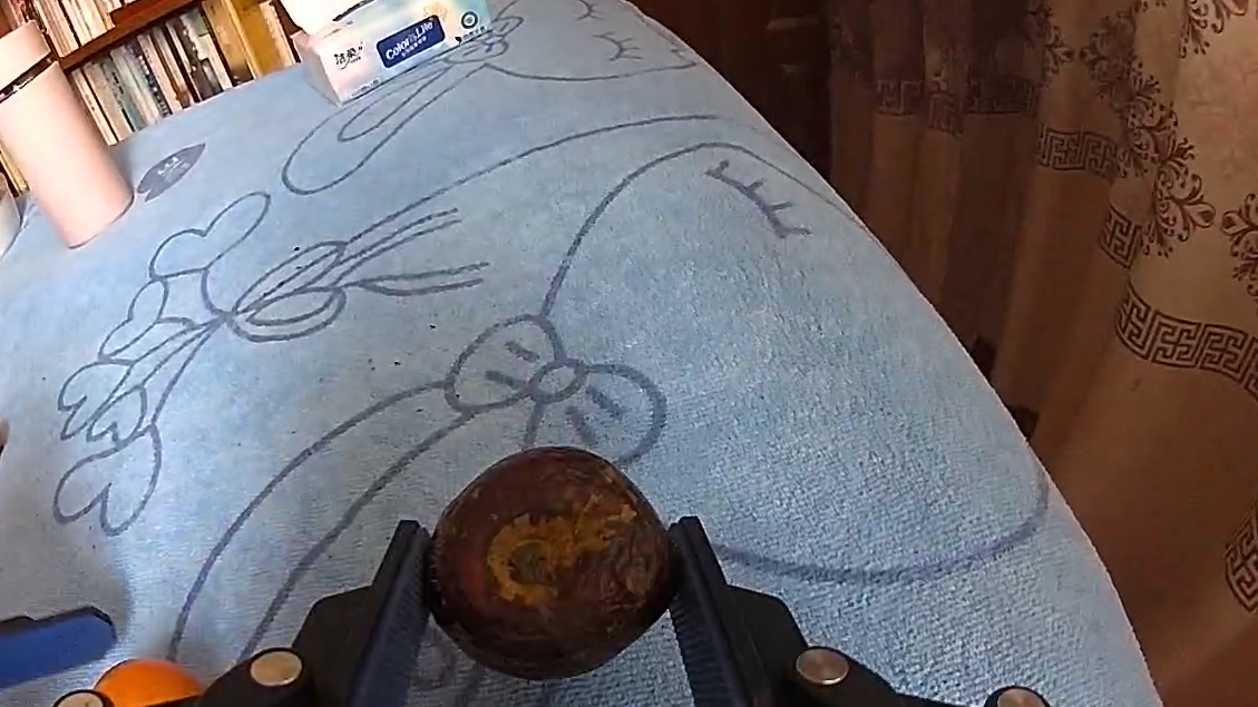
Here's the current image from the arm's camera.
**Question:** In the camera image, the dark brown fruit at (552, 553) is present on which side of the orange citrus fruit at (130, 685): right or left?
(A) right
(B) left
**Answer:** A

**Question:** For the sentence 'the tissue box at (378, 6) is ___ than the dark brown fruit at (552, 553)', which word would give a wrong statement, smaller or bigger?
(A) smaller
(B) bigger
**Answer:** A

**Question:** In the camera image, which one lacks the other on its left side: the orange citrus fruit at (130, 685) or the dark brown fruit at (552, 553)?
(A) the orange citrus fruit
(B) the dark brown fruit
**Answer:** A

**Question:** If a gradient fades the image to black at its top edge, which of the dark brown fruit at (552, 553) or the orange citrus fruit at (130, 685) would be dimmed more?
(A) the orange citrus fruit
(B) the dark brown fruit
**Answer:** B

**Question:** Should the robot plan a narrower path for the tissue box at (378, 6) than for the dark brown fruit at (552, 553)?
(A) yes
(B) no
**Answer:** B

